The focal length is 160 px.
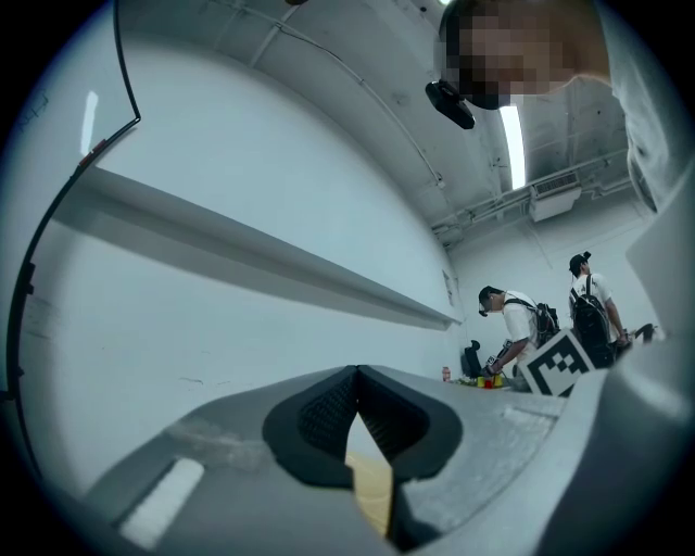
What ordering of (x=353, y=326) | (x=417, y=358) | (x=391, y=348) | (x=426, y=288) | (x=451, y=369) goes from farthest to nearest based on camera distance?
(x=451, y=369) > (x=426, y=288) > (x=417, y=358) > (x=391, y=348) > (x=353, y=326)

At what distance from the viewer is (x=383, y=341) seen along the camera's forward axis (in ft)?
3.431

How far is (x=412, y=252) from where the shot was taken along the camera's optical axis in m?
1.445

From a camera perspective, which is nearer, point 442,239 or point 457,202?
point 457,202

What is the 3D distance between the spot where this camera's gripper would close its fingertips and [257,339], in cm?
56.5

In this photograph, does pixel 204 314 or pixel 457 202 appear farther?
pixel 457 202

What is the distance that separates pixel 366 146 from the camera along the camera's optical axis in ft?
4.839

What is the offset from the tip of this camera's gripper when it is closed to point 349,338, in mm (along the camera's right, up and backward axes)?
(-20, -252, -732)

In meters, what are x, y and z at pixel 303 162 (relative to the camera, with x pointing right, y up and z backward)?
(-0.250, 0.623, -0.730)

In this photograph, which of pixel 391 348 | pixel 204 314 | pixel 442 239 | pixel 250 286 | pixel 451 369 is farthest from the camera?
pixel 442 239

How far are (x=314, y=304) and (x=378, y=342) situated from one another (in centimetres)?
51.5

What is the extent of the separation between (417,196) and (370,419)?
249.4cm

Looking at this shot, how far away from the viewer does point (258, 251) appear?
1.950 ft

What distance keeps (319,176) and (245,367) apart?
0.945m

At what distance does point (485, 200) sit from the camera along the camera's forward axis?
198.5 cm

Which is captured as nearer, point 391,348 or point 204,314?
point 204,314

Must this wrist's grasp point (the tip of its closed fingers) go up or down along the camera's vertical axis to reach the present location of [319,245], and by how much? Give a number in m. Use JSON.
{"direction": "up", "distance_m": 0.197}

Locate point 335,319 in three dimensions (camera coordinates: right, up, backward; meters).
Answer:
(-0.083, -0.198, -0.815)

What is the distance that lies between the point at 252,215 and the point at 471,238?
3610 mm

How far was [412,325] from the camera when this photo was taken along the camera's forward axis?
140.3 cm

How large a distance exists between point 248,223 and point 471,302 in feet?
10.915

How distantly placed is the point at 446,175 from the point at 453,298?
1.844 meters

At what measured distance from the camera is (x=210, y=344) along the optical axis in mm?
408

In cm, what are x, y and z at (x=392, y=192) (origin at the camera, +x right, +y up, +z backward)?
(44.6, 95.8, -161.9)

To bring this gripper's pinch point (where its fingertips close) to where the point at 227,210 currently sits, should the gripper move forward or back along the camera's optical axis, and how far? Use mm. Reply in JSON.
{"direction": "forward", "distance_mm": 302}

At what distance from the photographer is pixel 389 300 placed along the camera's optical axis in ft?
3.926

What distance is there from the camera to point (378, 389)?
81mm
